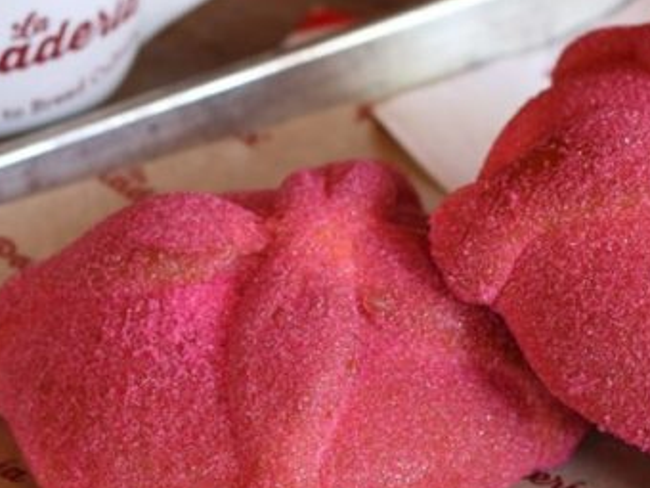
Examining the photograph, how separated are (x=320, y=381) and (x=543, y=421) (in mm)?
71

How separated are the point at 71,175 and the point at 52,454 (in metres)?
0.15

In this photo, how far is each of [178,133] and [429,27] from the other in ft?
0.34

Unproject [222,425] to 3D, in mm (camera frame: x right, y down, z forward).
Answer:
(-27, 48, 522)

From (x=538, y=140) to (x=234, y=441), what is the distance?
0.41 feet

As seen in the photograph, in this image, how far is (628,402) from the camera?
0.53 meters

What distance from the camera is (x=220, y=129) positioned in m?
0.69

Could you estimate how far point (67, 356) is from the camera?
55cm

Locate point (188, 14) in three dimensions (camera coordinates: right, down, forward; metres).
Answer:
(-0.05, -0.09, 0.78)

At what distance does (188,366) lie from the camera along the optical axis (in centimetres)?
53

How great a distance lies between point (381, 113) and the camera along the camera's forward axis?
70cm

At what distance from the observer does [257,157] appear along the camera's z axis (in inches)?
26.8

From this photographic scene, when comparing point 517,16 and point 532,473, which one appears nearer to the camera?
point 532,473

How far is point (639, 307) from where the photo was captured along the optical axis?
52 centimetres

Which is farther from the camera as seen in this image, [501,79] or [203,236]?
[501,79]

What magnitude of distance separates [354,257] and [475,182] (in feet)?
0.13

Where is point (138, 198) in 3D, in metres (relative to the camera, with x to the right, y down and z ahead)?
(-0.06, -0.02, 0.66)

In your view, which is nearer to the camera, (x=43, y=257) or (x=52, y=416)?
(x=52, y=416)

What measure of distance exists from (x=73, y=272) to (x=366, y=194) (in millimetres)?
86

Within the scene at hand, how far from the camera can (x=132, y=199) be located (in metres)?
0.66

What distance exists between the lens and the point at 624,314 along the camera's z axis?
524 millimetres
